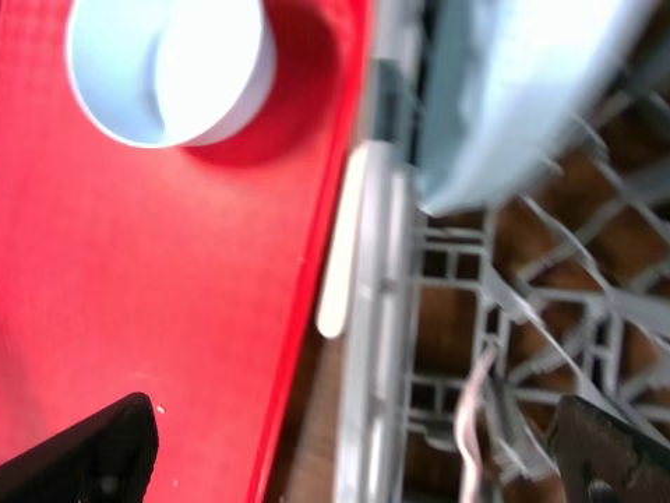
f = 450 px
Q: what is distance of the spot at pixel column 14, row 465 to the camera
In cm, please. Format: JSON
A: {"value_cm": 6.5}
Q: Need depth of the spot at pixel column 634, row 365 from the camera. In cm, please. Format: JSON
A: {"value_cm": 21.4}
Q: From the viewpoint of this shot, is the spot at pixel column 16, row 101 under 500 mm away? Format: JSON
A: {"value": true}
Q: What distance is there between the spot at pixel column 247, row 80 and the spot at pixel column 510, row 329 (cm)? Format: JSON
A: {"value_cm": 19.1}
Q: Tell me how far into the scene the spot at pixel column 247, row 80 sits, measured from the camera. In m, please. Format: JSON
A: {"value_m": 0.240}
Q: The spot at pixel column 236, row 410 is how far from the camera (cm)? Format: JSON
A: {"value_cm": 28.6}
